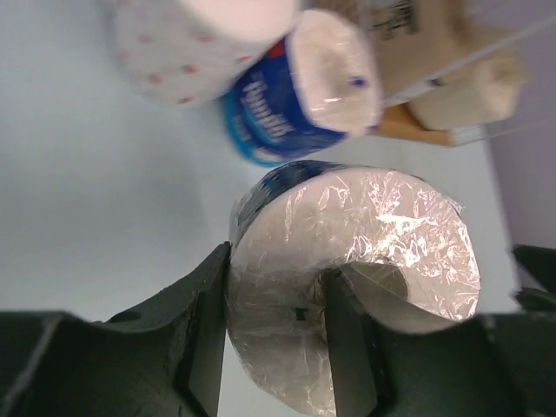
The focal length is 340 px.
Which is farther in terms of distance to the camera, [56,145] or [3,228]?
[56,145]

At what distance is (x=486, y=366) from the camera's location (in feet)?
0.122

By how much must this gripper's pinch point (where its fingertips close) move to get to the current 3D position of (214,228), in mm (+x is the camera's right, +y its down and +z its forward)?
(-60, -1, 162)

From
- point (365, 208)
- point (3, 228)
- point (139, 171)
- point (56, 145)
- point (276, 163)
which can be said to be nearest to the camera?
point (365, 208)

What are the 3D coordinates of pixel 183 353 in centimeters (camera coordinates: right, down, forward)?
(-2.1, 3.1, 7.3)

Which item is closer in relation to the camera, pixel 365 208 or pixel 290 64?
pixel 365 208

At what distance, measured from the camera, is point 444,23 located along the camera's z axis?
1.139 feet

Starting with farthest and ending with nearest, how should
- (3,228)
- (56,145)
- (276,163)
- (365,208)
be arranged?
(276,163) → (56,145) → (3,228) → (365,208)

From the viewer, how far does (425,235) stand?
0.403 feet

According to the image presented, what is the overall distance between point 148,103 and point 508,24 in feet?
2.399

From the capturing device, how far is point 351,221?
0.381 feet

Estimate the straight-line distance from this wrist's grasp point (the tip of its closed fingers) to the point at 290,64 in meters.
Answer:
0.156

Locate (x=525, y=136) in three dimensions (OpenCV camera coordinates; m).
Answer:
(0.499, -0.152, 0.686)

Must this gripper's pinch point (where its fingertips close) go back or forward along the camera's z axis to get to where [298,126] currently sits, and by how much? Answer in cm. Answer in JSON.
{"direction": "forward", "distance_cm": 11.2}

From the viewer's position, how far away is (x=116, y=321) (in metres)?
0.071

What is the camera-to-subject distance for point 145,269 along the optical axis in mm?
272

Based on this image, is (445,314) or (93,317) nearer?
(445,314)

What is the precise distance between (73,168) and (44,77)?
0.069 meters

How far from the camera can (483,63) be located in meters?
0.402

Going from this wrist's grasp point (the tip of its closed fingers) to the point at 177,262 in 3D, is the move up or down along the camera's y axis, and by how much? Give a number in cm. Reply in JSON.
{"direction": "down", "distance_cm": 2.6}

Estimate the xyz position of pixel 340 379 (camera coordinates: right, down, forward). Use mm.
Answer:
(19, 53, 106)

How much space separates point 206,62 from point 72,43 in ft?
0.374

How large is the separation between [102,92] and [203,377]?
256mm

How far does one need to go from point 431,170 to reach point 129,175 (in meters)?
0.456

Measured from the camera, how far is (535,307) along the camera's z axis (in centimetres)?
26.6

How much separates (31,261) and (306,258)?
0.213 meters

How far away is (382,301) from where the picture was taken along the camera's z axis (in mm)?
85
